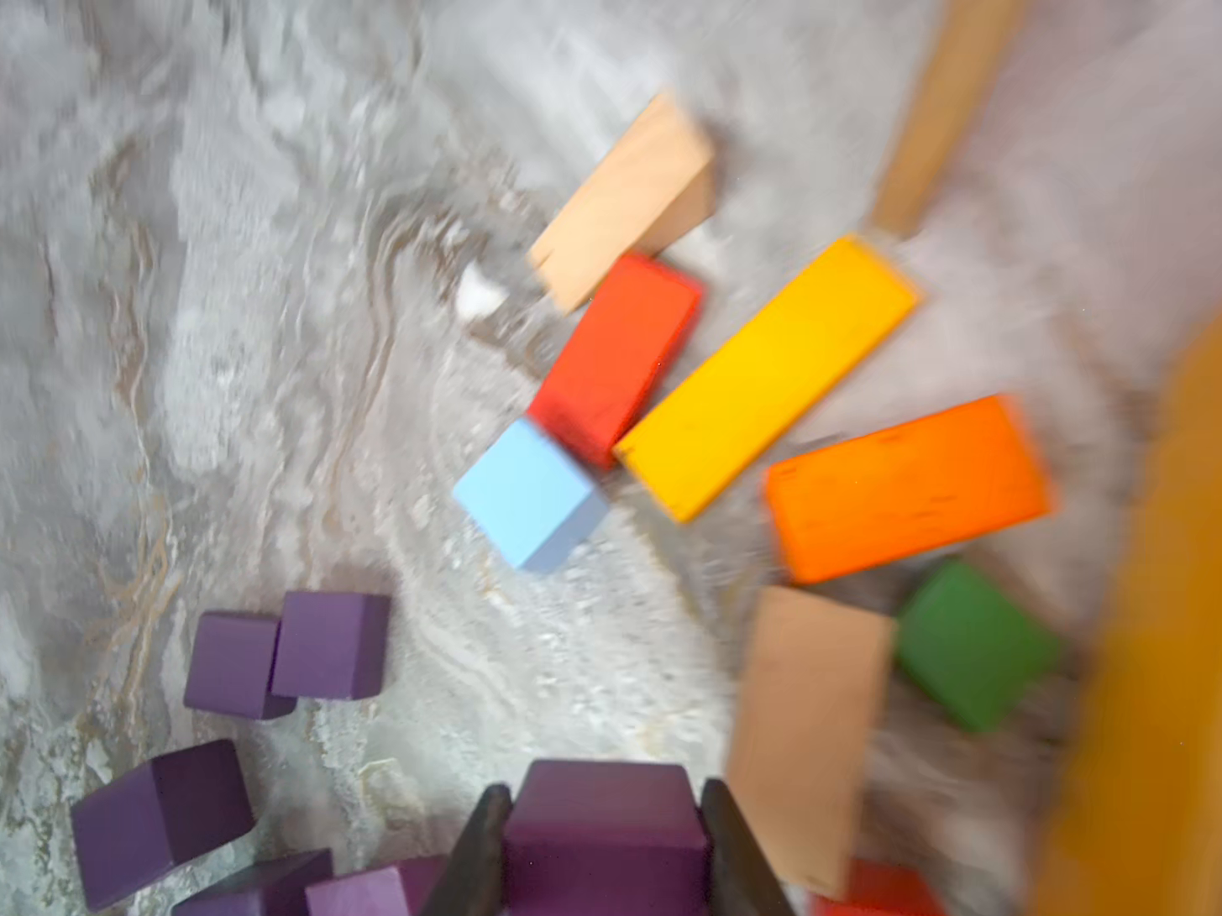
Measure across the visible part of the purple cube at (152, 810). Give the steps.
Physical size ≈ 2.9 cm
Edges: (131, 770), (180, 864)
Apparent size = √((180 − 131)² + (864 − 770)²) = 106 px
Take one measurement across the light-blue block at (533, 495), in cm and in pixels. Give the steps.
Physical size ≈ 3.0 cm
Edges: (490, 539), (571, 458)
Apparent size = √((571 − 490)² + (539 − 458)²) = 115 px
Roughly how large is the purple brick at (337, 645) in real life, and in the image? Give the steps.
Physical size ≈ 3.3 cm
Edges: (279, 639), (384, 651)
Apparent size = √((384 − 279)² + (651 − 639)²) = 106 px
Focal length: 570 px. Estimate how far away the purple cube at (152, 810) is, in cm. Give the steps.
Distance = focal length × physical size / apparent size = 570 × 2.9 / 106 = 15.6 cm
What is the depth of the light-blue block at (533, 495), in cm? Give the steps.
Distance = focal length × physical size / apparent size = 570 × 3.0 / 115 = 14.9 cm
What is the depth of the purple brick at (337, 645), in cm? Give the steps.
Distance = focal length × physical size / apparent size = 570 × 3.3 / 106 = 17.7 cm
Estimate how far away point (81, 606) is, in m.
0.216
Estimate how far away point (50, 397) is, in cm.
23.9
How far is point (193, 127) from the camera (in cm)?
25.2
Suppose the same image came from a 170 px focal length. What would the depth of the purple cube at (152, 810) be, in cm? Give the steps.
Distance = focal length × physical size / apparent size = 170 × 2.9 / 106 = 4.7 cm
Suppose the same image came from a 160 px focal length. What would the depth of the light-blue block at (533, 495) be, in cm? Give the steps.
Distance = focal length × physical size / apparent size = 160 × 3.0 / 115 = 4.2 cm
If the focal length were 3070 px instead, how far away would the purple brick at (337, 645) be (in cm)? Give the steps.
Distance = focal length × physical size / apparent size = 3070 × 3.3 / 106 = 95.6 cm
